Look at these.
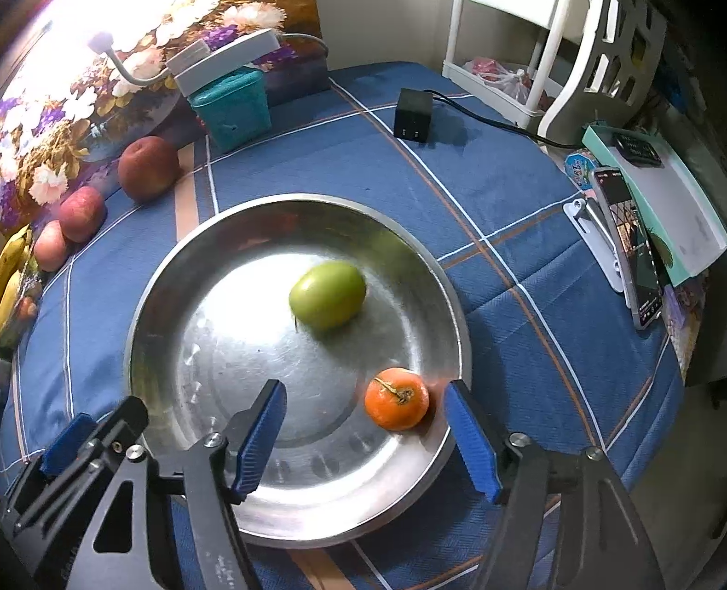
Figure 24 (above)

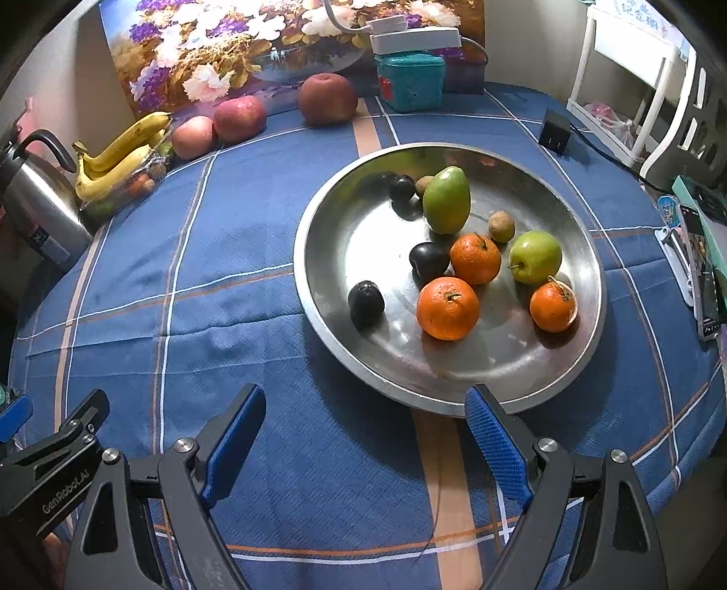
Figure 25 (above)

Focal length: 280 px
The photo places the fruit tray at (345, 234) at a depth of 22.3 centimeters.
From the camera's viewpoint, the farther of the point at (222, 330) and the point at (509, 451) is the point at (222, 330).
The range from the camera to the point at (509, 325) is 18.2 centimeters.
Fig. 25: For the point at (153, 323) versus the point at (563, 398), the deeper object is the point at (153, 323).
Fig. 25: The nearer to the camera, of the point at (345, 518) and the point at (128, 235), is the point at (345, 518).
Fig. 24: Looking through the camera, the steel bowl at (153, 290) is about 16.9 centimeters away.
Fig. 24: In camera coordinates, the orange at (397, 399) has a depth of 14.2 centimeters.
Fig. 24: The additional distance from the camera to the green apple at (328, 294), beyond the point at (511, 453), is 10.1 centimeters.
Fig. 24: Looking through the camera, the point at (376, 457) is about 15.4 centimeters away.
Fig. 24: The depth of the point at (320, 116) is 29.6 centimeters.
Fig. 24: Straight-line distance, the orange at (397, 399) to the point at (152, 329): 18.1 centimeters.
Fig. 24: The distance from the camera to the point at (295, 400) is 17.2 centimeters.
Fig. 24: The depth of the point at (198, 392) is 17.1 centimeters.
